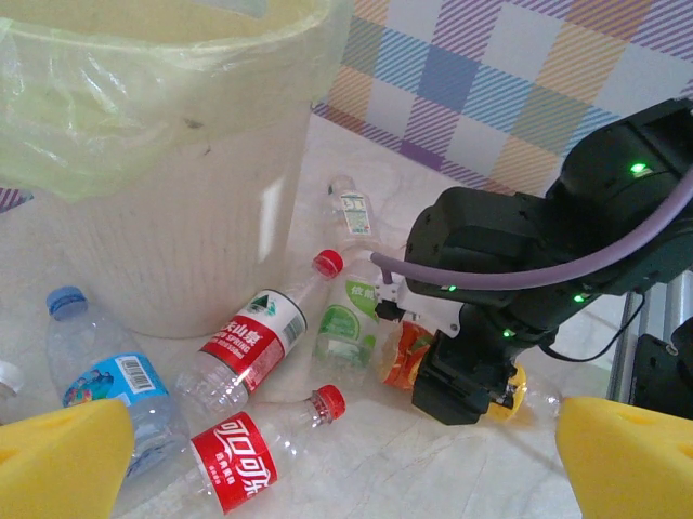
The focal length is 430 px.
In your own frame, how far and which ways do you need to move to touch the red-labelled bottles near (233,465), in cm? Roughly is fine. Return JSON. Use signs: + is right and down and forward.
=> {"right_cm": -8, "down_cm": 20, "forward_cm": 14}
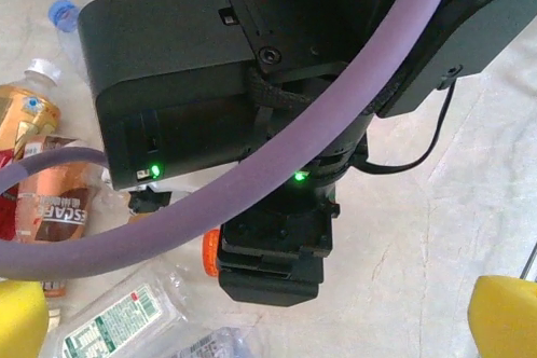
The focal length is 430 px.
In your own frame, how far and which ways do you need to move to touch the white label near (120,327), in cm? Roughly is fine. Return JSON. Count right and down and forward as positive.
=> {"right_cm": -9, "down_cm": 18, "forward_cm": 14}
